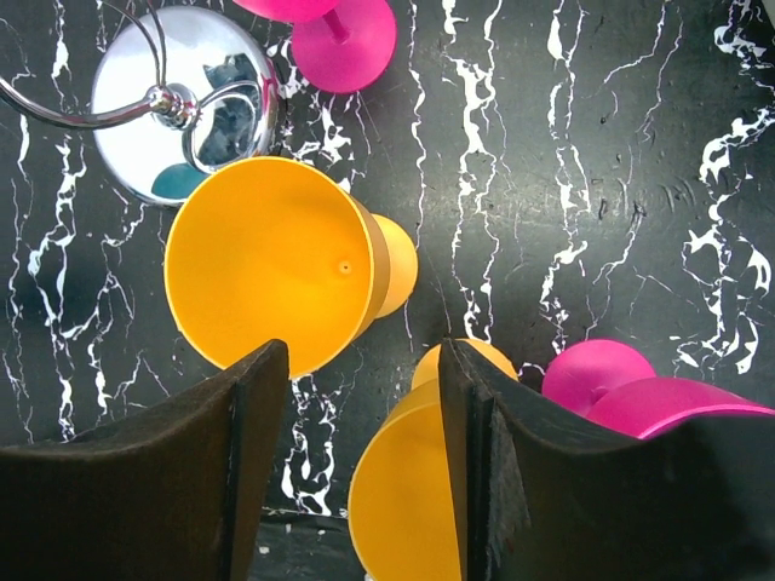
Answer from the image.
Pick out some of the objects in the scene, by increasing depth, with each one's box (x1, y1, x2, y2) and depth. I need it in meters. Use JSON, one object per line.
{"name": "chrome metal stand", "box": [0, 0, 280, 206], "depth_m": 0.321}
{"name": "pink plastic goblet", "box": [235, 0, 397, 93], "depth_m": 0.323}

